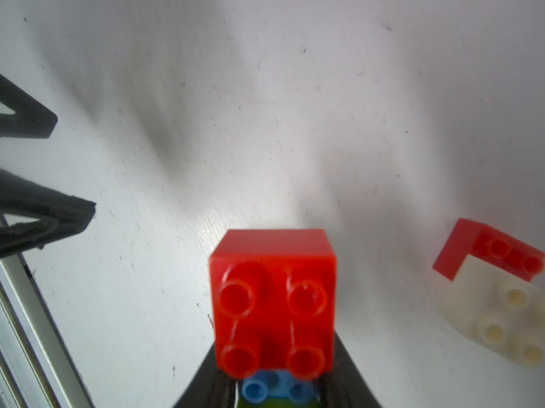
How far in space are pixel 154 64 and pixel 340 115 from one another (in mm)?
116

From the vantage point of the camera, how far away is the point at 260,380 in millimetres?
67

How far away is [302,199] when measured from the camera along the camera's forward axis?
0.14 meters

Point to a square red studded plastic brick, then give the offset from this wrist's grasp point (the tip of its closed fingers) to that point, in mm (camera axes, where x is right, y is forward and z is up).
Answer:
[273, 301], offset (0, -34, 26)

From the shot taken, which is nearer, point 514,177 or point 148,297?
point 514,177

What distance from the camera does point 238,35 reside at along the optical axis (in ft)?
0.43

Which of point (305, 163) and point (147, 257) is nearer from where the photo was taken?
point (305, 163)

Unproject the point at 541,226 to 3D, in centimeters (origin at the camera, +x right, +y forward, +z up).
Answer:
(14.6, 12.5, -1.1)

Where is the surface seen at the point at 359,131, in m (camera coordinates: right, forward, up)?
(0.049, 0.130, 0.039)

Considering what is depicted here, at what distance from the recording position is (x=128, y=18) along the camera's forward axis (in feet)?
0.46

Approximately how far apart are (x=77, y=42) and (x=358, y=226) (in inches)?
8.14

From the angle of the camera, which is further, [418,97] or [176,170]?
[176,170]

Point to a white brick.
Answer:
(512, 313)

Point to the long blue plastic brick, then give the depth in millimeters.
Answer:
[257,390], 70 millimeters

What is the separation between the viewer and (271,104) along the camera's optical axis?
13.4 centimetres

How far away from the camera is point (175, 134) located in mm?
144

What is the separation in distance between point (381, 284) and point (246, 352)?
10.6 centimetres

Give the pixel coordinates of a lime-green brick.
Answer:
(278,402)

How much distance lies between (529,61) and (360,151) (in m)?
0.09

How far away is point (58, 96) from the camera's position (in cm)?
15.1

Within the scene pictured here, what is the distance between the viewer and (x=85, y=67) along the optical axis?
146mm
